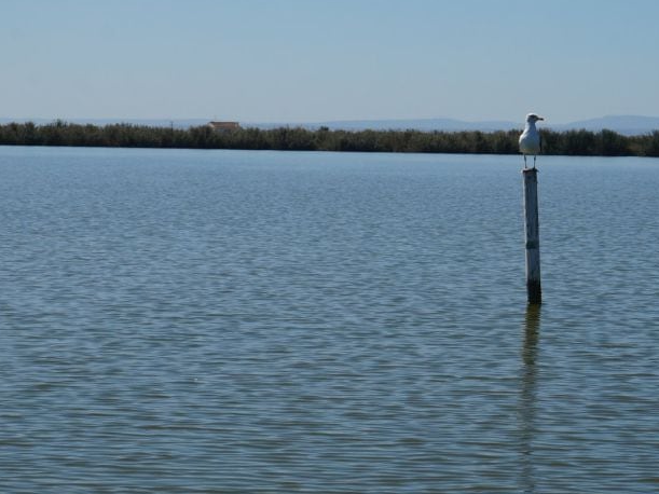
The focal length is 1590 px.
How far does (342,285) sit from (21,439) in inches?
442

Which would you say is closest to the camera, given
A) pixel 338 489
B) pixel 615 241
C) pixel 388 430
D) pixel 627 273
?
pixel 338 489

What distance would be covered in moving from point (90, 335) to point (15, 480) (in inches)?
260

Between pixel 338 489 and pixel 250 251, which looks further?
pixel 250 251

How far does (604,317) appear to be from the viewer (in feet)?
64.0

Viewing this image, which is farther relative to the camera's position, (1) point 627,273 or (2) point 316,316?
(1) point 627,273

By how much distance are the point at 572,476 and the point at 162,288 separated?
1177cm

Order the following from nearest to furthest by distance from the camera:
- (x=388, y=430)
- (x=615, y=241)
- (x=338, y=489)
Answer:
(x=338, y=489)
(x=388, y=430)
(x=615, y=241)

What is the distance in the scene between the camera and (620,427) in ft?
41.0

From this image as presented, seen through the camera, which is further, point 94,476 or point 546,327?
point 546,327

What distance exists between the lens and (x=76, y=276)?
23298 mm

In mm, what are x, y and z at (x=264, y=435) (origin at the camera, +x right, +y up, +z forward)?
(-488, -1423, 12065)

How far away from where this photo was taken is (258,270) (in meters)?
24.9

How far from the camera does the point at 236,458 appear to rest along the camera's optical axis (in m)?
11.2

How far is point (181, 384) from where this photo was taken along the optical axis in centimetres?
1412

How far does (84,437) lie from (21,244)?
1781 cm

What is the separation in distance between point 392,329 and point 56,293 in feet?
17.1

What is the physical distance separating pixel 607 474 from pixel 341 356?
17.8 ft

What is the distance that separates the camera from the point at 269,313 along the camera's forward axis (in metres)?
19.3

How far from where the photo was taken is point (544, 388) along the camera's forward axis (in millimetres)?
14412

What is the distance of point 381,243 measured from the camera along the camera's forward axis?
30.9 metres

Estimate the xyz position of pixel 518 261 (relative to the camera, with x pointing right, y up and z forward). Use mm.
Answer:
(3274, -253, 27447)

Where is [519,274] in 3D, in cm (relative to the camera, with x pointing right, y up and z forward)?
(301, -44, 2510)
